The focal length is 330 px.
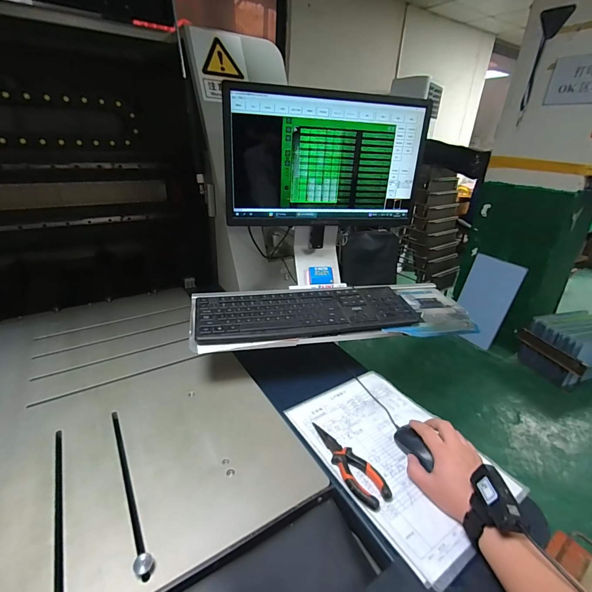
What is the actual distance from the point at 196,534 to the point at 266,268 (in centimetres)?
70.1

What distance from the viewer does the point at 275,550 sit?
0.407m

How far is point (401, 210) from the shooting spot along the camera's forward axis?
783 mm

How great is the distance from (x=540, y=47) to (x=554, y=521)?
2.351 m

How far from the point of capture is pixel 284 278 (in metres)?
1.019

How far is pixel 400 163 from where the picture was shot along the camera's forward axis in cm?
74.2

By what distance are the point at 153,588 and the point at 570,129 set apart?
2.514 m

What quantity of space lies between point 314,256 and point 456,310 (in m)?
0.358

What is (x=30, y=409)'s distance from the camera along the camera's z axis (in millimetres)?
563

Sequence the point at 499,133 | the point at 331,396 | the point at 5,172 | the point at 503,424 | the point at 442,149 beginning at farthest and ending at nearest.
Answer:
the point at 442,149, the point at 499,133, the point at 503,424, the point at 5,172, the point at 331,396

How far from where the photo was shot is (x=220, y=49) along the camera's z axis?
0.937 metres

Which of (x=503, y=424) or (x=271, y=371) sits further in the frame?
(x=503, y=424)

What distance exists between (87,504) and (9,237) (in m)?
1.116

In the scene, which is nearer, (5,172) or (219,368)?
(219,368)

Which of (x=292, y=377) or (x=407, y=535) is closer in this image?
(x=407, y=535)

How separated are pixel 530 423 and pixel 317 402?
176.0cm

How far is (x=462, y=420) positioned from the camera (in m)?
1.730

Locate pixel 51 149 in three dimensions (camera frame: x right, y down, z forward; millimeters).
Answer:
(-734, -438, 993)

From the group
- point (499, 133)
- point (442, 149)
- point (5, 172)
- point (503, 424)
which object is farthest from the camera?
point (442, 149)

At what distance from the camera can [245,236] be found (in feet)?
3.102

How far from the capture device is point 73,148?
1.024m

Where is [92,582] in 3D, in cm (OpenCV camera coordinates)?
(-21.3, 30.1, 34.8)

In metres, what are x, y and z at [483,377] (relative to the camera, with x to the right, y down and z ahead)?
(1.215, 0.528, 2.142)
